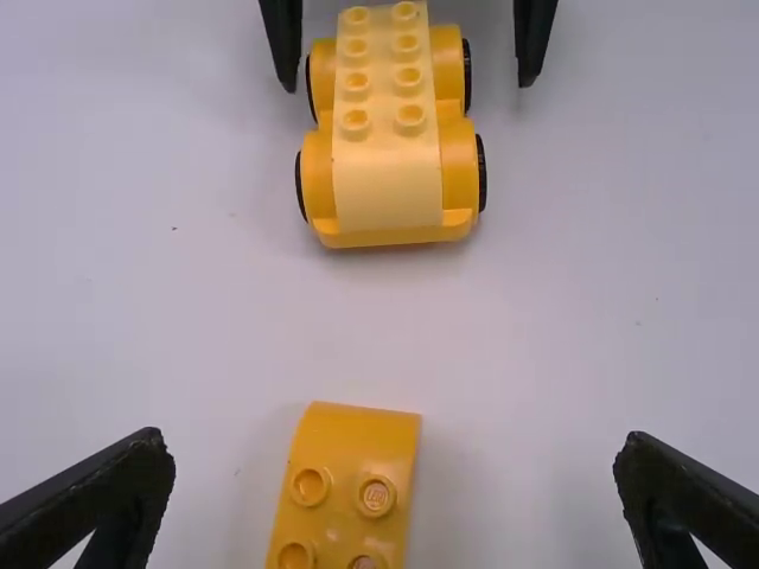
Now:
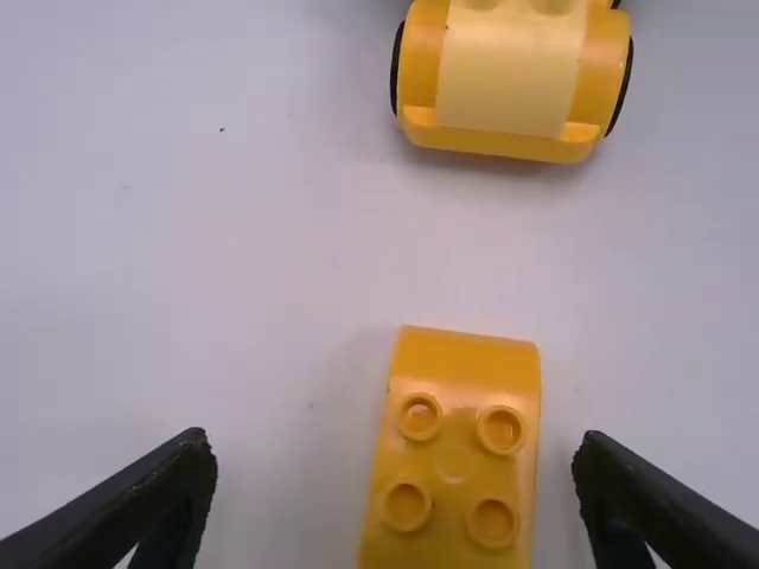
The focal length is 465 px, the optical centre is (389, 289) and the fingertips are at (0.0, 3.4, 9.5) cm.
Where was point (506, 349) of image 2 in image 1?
[388, 422]
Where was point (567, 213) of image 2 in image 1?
[457, 287]
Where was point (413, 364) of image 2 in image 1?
[310, 439]
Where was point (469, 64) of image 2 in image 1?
[355, 183]
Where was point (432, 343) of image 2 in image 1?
[328, 419]
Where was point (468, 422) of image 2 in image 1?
[349, 489]
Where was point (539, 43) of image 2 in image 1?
[405, 159]
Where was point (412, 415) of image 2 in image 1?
[304, 484]
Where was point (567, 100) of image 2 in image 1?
[438, 195]
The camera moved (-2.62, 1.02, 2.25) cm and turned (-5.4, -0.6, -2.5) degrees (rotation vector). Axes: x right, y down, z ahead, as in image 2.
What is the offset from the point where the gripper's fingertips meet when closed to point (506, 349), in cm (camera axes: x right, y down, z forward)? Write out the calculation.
Same point in image 1: (388, 422)
Lens distortion: small
With the camera's turn undone = (388, 422) rotated by (5.4, 0.6, 2.5) degrees = (388, 376)
Disparity in x = 388 − 506 = -118 px
Pixels from centre = 388 − 389 = -1 px
Depth = (focal length × move right − pixels from centre × move ahead) / disparity = (465 × (-2.62) − (-1) × 2.25) / (-118) = (-1218.3 − (-2.25)) / (-118) = -1216.05 / (-118) = 10.3 cm
Right of the camera = (x − centre x) × depth / focal length = (506 − 389) × 10.3 / 465 = 2.6 cm
Down from the camera = (y − centre y) × depth / focal length = (349 − 289) × 10.3 / 465 = 1.3 cm
Offset = (right, down, depth) − fingertips = (2.6, 1.3, 10.3) − (0.0, 3.4, 9.5) = (2.6, -2.1, 0.8) cm
Is that point where the fingertips would close? no
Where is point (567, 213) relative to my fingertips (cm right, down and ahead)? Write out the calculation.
Same point in image 1: (457, 287)
Lens distortion: small
With the camera's turn undone = (457, 287) rotated by (5.4, 0.6, 2.5) degrees = (463, 246)
Disparity in x = 463 − 567 = -104 px
Pixels from centre = 463 − 389 = 74 px
Depth = (focal length × move right − pixels from centre × move ahead) / disparity = (465 × (-2.62) − 74 × 2.25) / (-104) = (-1218.3 − 166.5) / (-104) = -1384.8 / (-104) = 13.3 cm
Right of the camera = (x − centre x) × depth / focal length = (567 − 389) × 13.3 / 465 = 5.1 cm
Down from the camera = (y − centre y) × depth / focal length = (213 − 289) × 13.3 / 465 = -2.2 cm
Offset = (right, down, depth) − fingertips = (5.1, -2.2, 13.3) − (0.0, 3.4, 9.5) = (5.1, -5.6, 3.8) cm
Is that point where the fingertips would close? no
